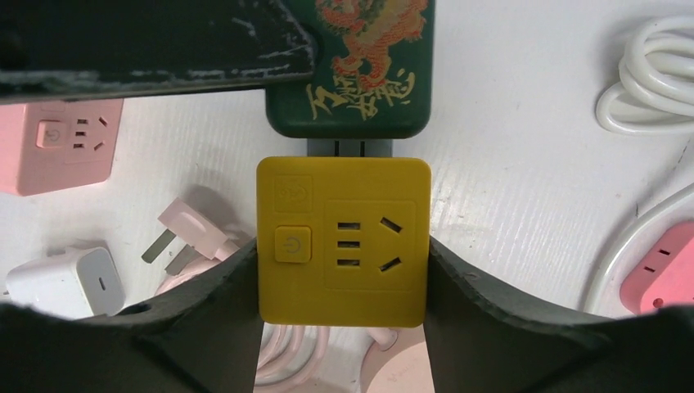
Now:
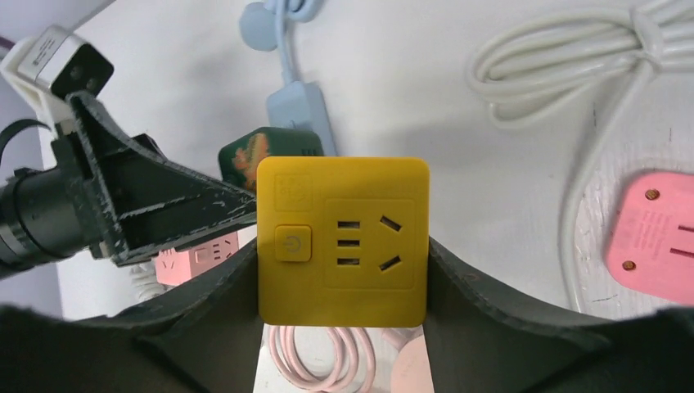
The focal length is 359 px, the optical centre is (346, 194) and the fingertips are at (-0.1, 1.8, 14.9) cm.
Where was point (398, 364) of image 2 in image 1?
[390, 367]
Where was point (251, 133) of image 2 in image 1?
out of view
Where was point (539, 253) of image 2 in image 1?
[572, 268]
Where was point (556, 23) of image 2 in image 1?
out of view
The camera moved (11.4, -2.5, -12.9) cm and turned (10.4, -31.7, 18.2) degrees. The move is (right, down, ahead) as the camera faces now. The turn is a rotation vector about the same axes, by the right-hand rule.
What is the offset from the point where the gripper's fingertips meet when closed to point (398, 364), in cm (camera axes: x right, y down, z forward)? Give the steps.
In image 1: (390, 367)
Lens distortion: small
With the camera's turn undone = (390, 367) rotated by (-10.4, 31.7, -18.2) degrees = (762, 464)
Parallax in x = 762 - 398 = 364 px
Pixels from centre = 762 - 346 = 416 px
Depth = (focal length * move right - pixels from centre * move ahead) / parallax = (359 * 11.4 - 416 * (-12.9)) / 364 = (4092.6 - (-5366.4)) / 364 = 9459 / 364 = 26.0 cm
Right of the camera: about 3.8 cm
Down from the camera: about 12.5 cm
From the fingertips = (right, down, depth) - fingertips = (3.8, 12.5, 26.0) - (-0.1, 1.8, 14.9) = (3.9, 10.7, 11.1) cm
Would closing now pinch that exact spot? no
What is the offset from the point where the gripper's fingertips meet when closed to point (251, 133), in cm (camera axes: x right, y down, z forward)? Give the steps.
In image 1: out of view, so can't triangulate
Depth: about 23.9 cm
Right of the camera = (x - centre x) * depth / focal length = (251 - 346) * 23.9 / 359 = -6.3 cm
Down from the camera = (y - centre y) * depth / focal length = (133 - 194) * 23.9 / 359 = -4.1 cm
From the fingertips = (right, down, depth) - fingertips = (-6.3, -4.1, 23.9) - (-0.1, 1.8, 14.9) = (-6.2, -5.9, 9.0) cm
Would closing now pinch that exact spot? no
